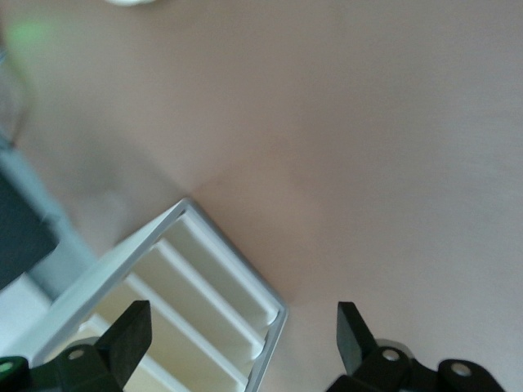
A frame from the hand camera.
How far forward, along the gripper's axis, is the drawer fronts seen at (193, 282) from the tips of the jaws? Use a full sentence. Projected onto the approach axis, the distance from the fingertips to the drawer fronts seen at (193, 282) comes to 31.7 centimeters.
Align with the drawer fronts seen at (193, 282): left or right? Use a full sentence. To line up with the drawer fronts seen at (193, 282), the gripper must shift left.
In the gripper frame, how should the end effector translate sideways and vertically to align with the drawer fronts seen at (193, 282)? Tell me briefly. Move 10.0 centimeters to the left and 9.4 centimeters down.
